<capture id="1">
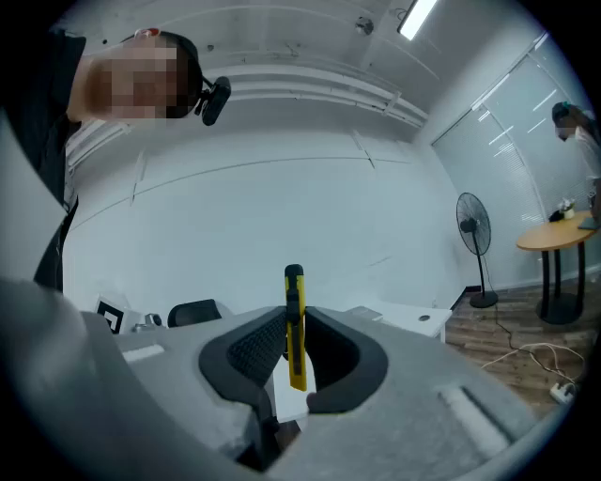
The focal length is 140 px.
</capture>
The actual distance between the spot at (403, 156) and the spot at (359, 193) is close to 4.0 ft.
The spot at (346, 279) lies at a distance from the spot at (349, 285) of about 0.2 ft.
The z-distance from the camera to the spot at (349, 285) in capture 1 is 3.3 ft.
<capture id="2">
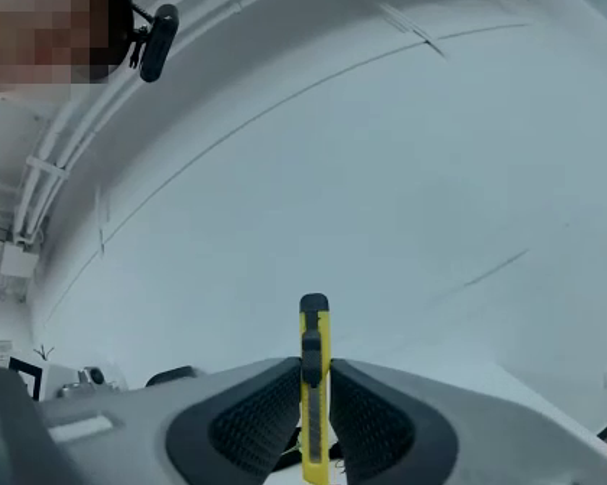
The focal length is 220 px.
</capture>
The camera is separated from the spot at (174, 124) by 4.1 ft.
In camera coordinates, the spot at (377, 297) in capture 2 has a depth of 2.3 ft.
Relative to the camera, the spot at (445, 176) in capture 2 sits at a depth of 2.2 ft.
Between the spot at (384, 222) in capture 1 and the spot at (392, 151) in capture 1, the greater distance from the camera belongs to the spot at (392, 151) in capture 1.
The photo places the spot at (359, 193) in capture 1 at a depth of 4.0 ft.
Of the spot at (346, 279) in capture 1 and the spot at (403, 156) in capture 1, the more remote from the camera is the spot at (403, 156) in capture 1.
